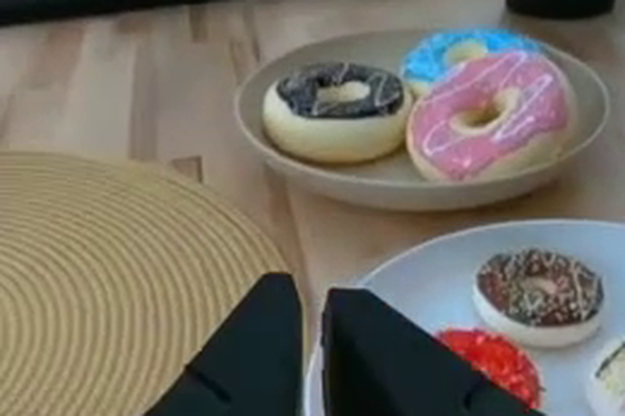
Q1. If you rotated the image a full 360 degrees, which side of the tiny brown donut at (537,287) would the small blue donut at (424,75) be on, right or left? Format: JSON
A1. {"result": "left"}

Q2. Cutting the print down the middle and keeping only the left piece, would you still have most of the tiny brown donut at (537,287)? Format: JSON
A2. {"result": "no"}

